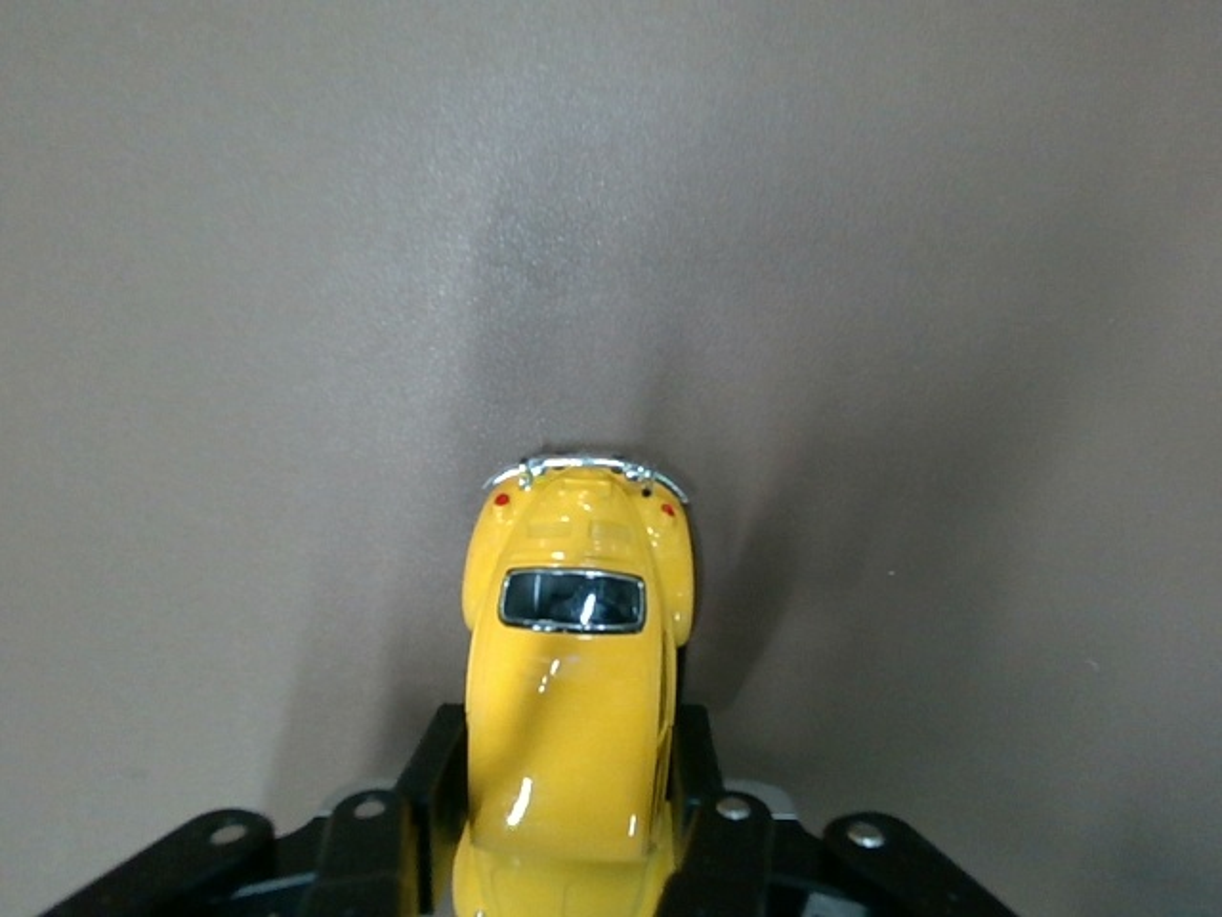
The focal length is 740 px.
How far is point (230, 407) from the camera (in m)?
0.156
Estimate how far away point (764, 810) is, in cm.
11.6
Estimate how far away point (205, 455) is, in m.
0.157
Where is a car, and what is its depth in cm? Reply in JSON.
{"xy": [579, 577], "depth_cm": 13.6}
